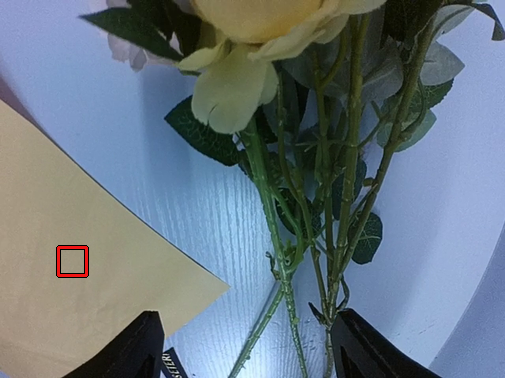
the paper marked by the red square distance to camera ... 17.1 centimetres.
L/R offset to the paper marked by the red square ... 13.4 centimetres to the left.
